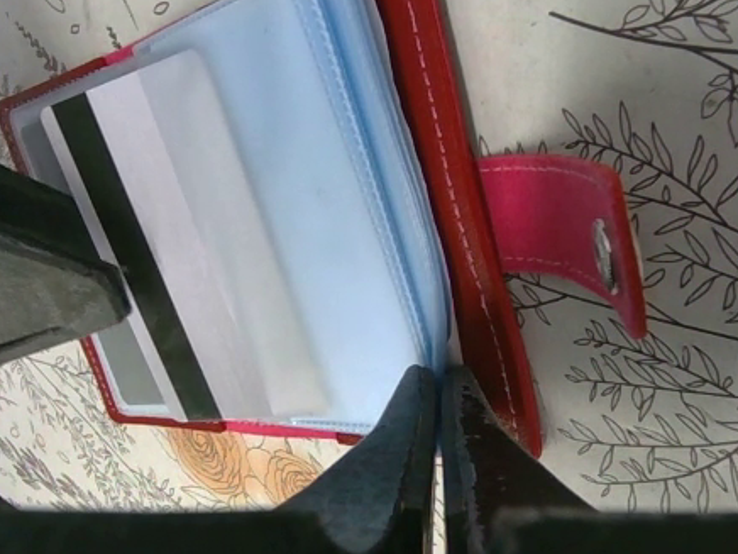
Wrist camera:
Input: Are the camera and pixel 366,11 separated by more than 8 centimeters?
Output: yes
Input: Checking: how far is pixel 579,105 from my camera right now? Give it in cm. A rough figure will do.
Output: 12
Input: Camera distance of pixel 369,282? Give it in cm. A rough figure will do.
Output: 15
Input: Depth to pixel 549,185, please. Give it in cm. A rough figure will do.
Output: 12
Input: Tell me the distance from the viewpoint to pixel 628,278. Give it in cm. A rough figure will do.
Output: 12
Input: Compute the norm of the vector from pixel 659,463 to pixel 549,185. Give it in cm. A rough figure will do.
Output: 6
